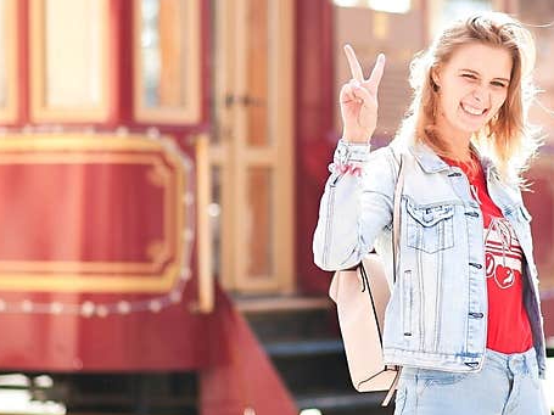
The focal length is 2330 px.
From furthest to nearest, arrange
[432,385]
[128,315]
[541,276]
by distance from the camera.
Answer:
[541,276] → [128,315] → [432,385]

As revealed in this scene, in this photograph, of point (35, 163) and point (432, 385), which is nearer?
point (432, 385)

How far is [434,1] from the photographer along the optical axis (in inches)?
467

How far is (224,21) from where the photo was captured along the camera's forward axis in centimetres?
1106

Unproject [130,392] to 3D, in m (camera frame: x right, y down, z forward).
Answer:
(-0.67, 0.85, 10.71)

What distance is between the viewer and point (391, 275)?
5124mm

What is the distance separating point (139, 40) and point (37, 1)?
0.52 metres

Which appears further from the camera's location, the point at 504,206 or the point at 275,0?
the point at 275,0

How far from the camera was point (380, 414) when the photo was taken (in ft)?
40.1

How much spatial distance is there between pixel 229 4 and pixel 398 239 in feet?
20.0

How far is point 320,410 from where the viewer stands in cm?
1191

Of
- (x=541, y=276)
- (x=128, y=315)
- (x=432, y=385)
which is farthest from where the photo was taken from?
(x=541, y=276)

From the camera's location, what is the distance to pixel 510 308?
5.09m

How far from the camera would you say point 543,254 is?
12527mm

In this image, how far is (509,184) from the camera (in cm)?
528

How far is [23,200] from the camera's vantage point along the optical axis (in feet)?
34.2

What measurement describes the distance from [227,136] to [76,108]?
0.98m

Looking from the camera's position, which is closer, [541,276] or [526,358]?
[526,358]

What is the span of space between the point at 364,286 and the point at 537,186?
24.6ft

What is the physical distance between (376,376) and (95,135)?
5.38 m

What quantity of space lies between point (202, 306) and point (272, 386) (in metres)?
0.50

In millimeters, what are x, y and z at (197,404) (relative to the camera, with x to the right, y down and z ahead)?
(-357, 889, 10531)

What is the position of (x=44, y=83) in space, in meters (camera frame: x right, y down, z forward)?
(-1.04, -0.56, 10.49)
